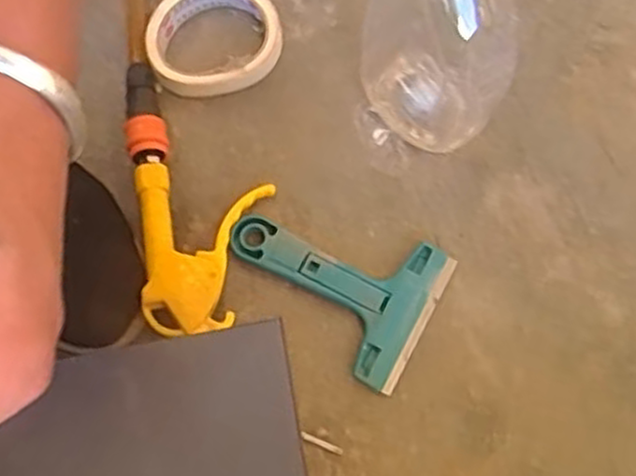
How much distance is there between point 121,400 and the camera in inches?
11.78

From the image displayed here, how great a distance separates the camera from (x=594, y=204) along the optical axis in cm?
51.1

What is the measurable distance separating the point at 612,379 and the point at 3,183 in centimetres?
40.8

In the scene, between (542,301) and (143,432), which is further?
(542,301)

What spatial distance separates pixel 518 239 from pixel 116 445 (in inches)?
12.28

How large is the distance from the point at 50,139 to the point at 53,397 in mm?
134

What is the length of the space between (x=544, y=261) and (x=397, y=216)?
104 mm

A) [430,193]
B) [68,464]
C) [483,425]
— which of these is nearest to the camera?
[68,464]

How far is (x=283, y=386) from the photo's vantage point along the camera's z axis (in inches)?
11.83

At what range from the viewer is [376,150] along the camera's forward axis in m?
0.533

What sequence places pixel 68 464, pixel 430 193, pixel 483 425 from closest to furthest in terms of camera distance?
pixel 68 464, pixel 483 425, pixel 430 193

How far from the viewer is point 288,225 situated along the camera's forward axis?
50.8 cm

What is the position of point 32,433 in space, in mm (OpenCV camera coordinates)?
(-110, 75, 293)

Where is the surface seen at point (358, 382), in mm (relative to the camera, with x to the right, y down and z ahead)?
(26, 92, 476)

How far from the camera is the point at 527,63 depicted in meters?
0.554

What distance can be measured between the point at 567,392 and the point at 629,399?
40 millimetres

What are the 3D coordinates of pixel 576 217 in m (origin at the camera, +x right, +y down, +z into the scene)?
(0.179, -0.014, 0.508)

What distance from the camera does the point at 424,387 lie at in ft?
1.561

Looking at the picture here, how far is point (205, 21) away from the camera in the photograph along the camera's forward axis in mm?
569

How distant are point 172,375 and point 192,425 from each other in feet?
0.070

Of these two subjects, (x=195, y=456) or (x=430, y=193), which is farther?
(x=430, y=193)

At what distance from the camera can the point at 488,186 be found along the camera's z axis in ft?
1.696

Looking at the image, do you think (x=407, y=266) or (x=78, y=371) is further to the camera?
(x=407, y=266)
